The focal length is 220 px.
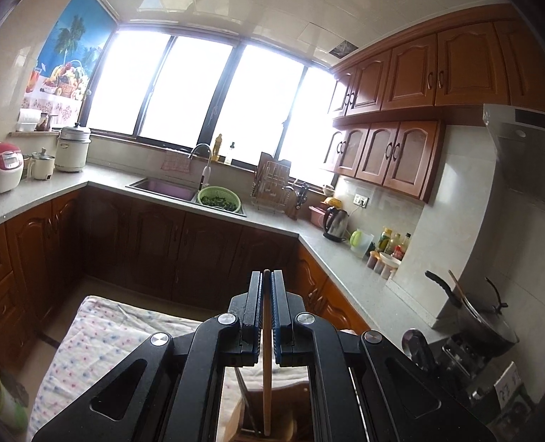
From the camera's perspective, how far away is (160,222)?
3.890 feet

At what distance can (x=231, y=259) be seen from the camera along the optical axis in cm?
135.6

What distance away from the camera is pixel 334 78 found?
5.488ft

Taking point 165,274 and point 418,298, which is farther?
point 165,274

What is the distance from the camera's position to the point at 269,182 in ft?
5.427

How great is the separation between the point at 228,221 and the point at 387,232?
1009 millimetres

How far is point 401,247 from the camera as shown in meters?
1.148

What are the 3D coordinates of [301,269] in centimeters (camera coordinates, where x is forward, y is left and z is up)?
(124.3, -16.9, -28.0)

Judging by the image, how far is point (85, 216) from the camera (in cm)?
103.5

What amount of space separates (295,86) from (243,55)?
0.595 m

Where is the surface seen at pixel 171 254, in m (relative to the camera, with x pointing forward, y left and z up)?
(1.267, 0.633, -0.214)

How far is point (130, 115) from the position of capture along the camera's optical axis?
153.8 centimetres

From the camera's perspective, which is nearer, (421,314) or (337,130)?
(421,314)

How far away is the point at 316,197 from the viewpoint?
1937 mm

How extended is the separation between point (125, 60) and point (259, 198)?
194.4 centimetres

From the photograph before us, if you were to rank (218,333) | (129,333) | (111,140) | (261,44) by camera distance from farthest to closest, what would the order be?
(261,44), (111,140), (129,333), (218,333)

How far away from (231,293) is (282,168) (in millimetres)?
1021

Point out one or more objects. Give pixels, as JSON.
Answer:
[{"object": "thin wooden utensil", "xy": [266, 378]}, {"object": "wooden holder", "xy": [274, 429]}]
